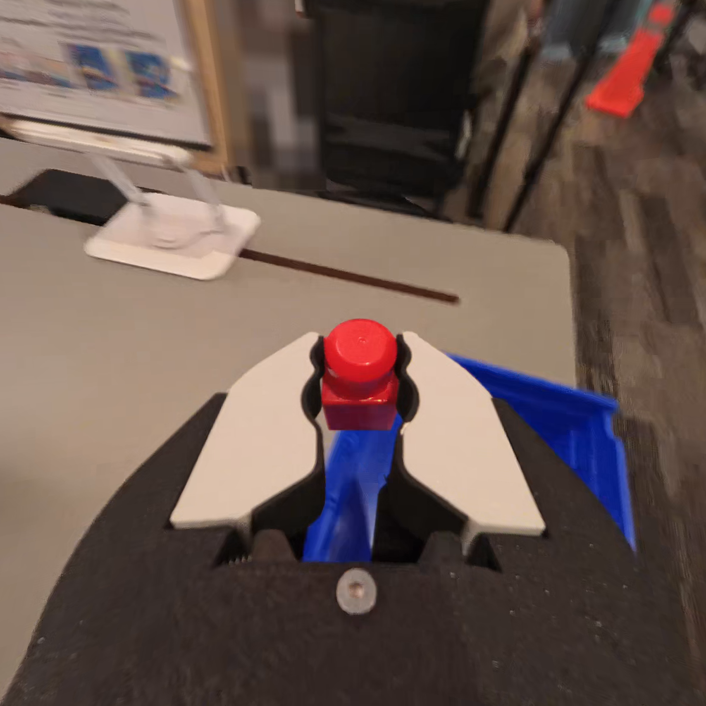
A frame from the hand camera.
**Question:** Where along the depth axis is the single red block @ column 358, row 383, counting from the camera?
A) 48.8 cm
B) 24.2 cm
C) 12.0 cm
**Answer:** C) 12.0 cm

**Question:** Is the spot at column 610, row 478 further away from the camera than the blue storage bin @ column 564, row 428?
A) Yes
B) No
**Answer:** B) No

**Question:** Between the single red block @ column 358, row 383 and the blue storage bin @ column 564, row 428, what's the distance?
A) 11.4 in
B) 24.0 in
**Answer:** A) 11.4 in

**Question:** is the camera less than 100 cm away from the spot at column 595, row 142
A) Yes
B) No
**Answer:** B) No

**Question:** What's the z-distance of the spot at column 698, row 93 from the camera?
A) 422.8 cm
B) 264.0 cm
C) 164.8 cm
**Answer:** B) 264.0 cm

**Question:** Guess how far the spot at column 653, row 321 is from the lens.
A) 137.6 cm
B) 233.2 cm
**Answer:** A) 137.6 cm

